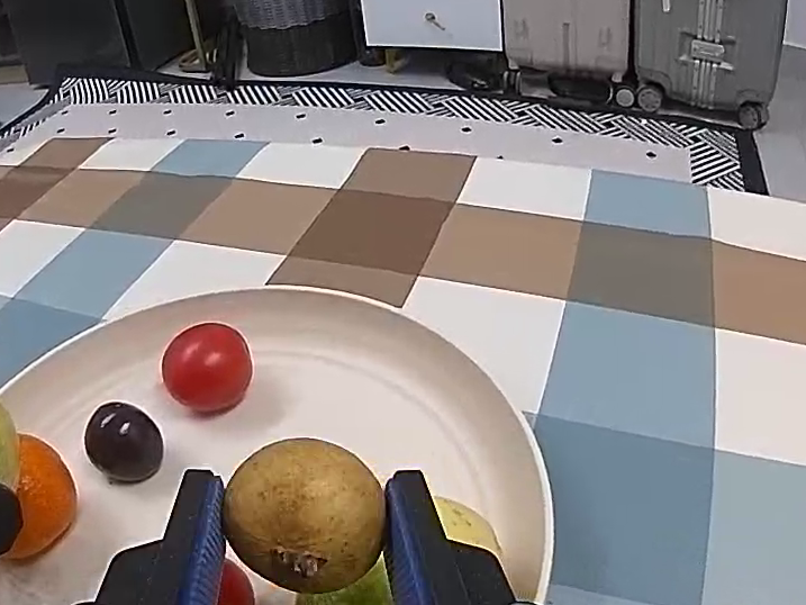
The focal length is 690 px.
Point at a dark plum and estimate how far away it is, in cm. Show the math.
Location: (124, 441)
Edge pixels: (93, 413), (155, 475)
Size in pixels = √((155 - 93)² + (475 - 413)²) = 88 px
True size ≈ 3.2 cm
Distance = focal length · true size / size in pixels = 690 · 3.2 / 88 = 25.1 cm
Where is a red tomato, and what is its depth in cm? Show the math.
Location: (206, 364)
Edge pixels: (165, 391), (249, 349)
Size in pixels = √((249 - 165)² + (391 - 349)²) = 94 px
True size ≈ 3.6 cm
Distance = focal length · true size / size in pixels = 690 · 3.6 / 94 = 26.4 cm
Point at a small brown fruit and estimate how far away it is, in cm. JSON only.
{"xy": [304, 516], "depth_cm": 11.7}
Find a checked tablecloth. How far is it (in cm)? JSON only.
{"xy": [773, 447], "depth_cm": 21.8}
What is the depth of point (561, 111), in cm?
157.2
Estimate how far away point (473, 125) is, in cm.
157.2
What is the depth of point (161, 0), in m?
2.073
